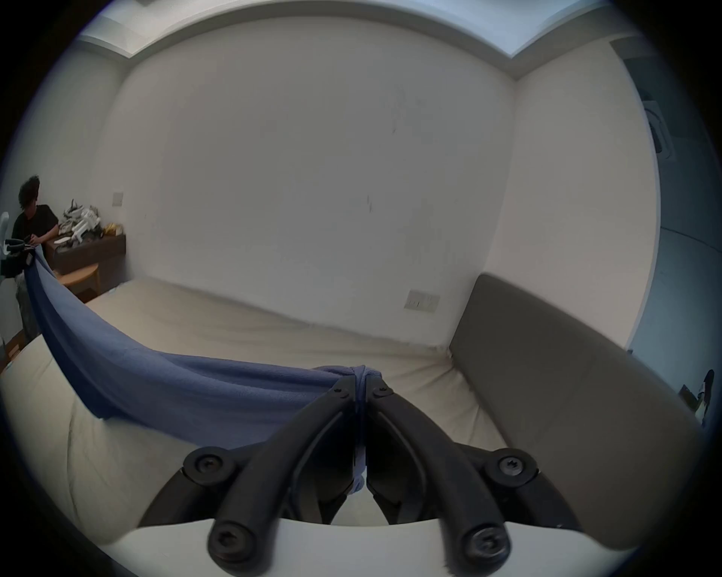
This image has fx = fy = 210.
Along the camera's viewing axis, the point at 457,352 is 1.001 m out.
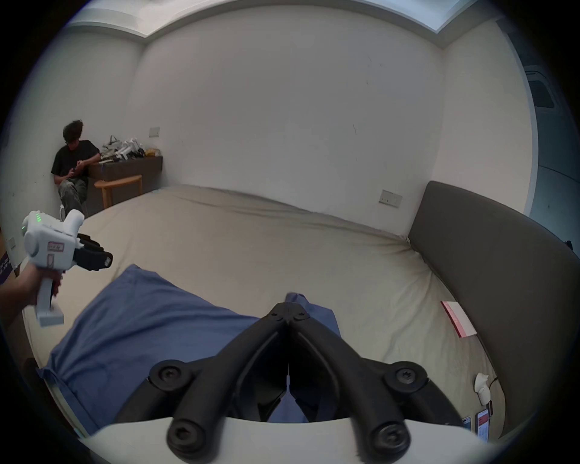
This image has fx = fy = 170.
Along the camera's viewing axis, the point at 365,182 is 1.077 m out.
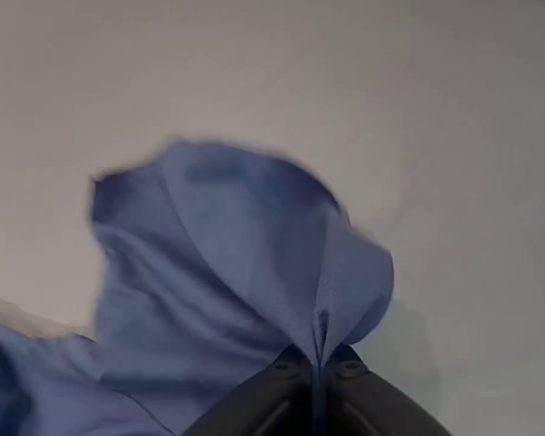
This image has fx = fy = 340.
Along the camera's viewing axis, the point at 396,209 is 0.198 m out.
